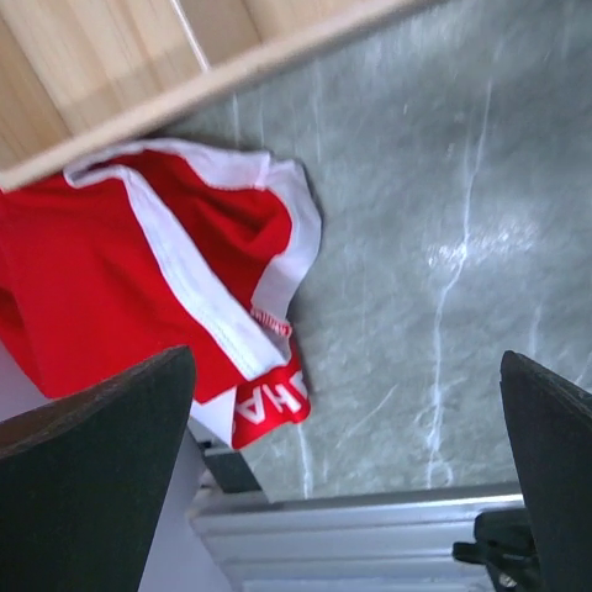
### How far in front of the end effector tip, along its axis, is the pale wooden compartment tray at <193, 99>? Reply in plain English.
Along the tool axis, the pale wooden compartment tray at <193, 99> sits beyond the tool tip by 8.7 centimetres.

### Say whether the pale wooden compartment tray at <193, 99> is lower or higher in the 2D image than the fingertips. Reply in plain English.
In the 2D image, the pale wooden compartment tray at <193, 99> appears higher than the fingertips.

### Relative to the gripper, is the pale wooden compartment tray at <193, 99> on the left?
Yes.

